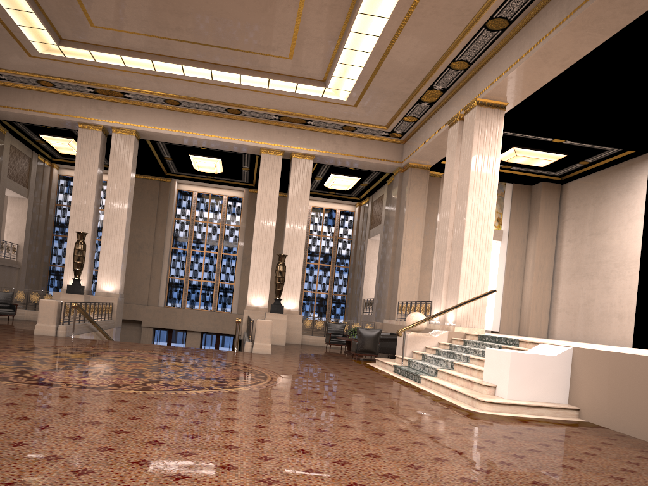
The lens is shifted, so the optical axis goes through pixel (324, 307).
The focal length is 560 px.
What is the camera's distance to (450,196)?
45.6ft

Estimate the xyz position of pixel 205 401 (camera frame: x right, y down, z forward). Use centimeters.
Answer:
(-131, 105, 618)

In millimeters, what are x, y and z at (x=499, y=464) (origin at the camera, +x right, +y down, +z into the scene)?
(1449, 1297, 4602)

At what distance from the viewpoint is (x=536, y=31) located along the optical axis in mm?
10455

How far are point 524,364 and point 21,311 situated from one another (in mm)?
15455

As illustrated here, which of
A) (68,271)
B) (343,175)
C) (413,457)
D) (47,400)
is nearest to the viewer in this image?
(413,457)

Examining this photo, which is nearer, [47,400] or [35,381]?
[47,400]

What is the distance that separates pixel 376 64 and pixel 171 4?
490cm

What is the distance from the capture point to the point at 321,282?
26256 mm

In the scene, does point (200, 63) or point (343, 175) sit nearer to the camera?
point (200, 63)

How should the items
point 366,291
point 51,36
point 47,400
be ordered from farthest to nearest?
point 366,291 > point 51,36 > point 47,400

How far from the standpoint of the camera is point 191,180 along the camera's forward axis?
2455 cm

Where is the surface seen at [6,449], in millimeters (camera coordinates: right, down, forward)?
(-2098, 943, 3685)

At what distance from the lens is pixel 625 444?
19.8 ft

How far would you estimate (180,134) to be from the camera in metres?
17.9

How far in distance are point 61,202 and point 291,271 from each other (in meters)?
12.5

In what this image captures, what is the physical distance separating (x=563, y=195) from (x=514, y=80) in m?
8.77

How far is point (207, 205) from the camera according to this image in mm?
25459

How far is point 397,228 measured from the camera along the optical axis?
19193mm

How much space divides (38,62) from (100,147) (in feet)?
9.49

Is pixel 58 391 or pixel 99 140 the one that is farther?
pixel 99 140

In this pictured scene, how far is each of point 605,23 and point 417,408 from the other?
7.27m

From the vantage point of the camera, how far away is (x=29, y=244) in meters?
22.4
